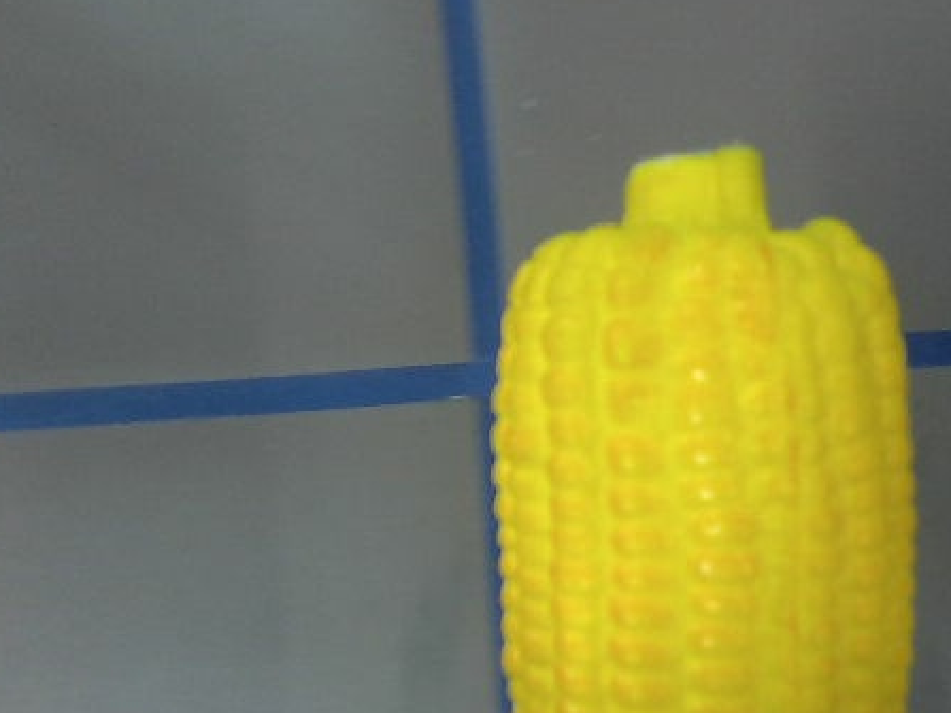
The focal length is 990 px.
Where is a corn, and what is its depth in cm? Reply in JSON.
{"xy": [701, 439], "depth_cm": 11.5}
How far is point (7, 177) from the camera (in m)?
0.261
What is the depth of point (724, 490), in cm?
11.5
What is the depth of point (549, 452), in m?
0.122
